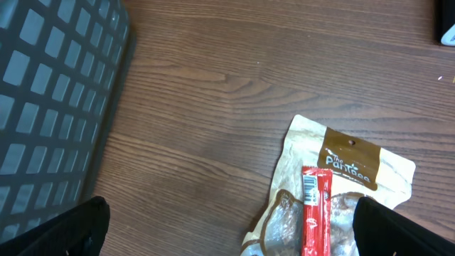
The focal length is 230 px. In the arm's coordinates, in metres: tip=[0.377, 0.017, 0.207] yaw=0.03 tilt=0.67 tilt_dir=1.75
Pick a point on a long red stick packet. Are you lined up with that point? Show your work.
Long red stick packet: at (316, 176)
Spot straight below the gripper: (246, 188)
Error right in the picture ≈ 0.081 m
Error up in the picture ≈ 0.015 m
Picture right, in the arm's axes = (cos(yaw), sin(yaw)) = (cos(0.03), sin(0.03)) = (1.000, 0.030)
Picture up, in the arm's axes = (-sin(yaw), cos(yaw)) = (-0.030, 1.000)
Move = error right × picture right + error up × picture up = 0.081 × (1.000, 0.030) + 0.015 × (-0.030, 1.000) = (0.081, 0.017) m
Goal = tip + move = (0.377, 0.017) + (0.081, 0.017) = (0.458, 0.034) m
Length of the move = √(0.081² + 0.017²) = 0.083 m
Lined up (within 0.02 m)? 0.083 ≥ 0.02, so no
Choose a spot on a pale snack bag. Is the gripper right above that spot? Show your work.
Pale snack bag: at (373, 173)
Spot straight below the gripper: (246, 188)
Error right in the picture ≈ 0.150 m
Error up in the picture ≈ 0.019 m
Picture right, in the arm's axes = (cos(yaw), sin(yaw)) = (cos(0.03), sin(0.03)) = (1.000, 0.030)
Picture up, in the arm's axes = (-sin(yaw), cos(yaw)) = (-0.030, 1.000)
Move = error right × picture right + error up × picture up = 0.150 × (1.000, 0.030) + 0.019 × (-0.030, 1.000) = (0.149, 0.024) m
Goal = tip + move = (0.377, 0.017) + (0.149, 0.024) = (0.526, 0.041) m
Length of the move = √(0.149² + 0.024²) = 0.151 m
Lined up (within 0.02 m)? 0.151 ≥ 0.02, so no
